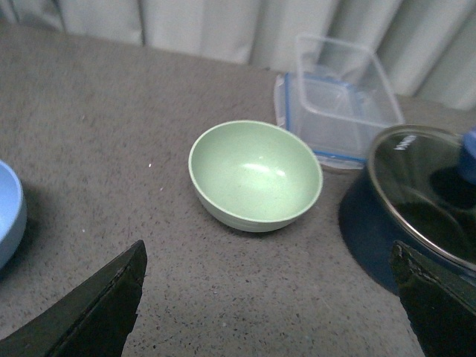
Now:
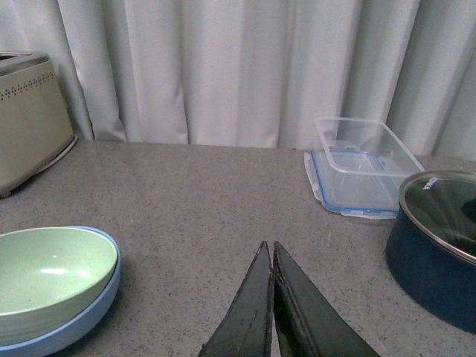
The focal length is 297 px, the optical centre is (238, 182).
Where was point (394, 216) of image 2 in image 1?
[358, 167]
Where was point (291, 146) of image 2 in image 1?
[265, 65]
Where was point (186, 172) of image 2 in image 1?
[134, 83]
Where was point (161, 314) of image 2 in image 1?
[82, 259]
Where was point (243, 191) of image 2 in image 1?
[199, 116]
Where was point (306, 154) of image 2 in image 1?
[278, 78]
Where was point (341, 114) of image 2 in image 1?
[329, 31]
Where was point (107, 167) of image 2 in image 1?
[35, 64]
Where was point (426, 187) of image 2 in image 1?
[400, 147]
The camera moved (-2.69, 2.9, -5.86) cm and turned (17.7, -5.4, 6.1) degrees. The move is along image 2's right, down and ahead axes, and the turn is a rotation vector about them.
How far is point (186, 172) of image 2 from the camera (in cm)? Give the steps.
In image 1: (134, 83)
Lens distortion: small
With the camera's turn undone = (134, 83) rotated by (-17.7, 5.4, -6.1) degrees = (164, 189)
Parallax in x = 164 - 186 = -22 px
Pixels from centre = 164 - 238 = -74 px
Depth = (focal length * move right - pixels from centre * move ahead) / parallax = (297 * (-2.69) - (-74) * (-5.86)) / (-22) = (-798.93 - 433.64) / (-22) = -1232.57 / (-22) = 56.0 cm
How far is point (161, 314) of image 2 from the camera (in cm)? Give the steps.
In image 1: (82, 259)
Lens distortion: small
With the camera's turn undone = (82, 259) rotated by (-17.7, 5.4, -6.1) degrees = (111, 380)
Parallax in y = 380 - 314 = 66 px
Pixels from centre = 380 - 182 = 198 px
Depth = (focal length * move down - pixels from centre * move ahead) / parallax = (297 * 2.9 - 198 * (-5.86)) / 66 = (861.3 - (-1160.28)) / 66 = 2021.58 / 66 = 30.6 cm
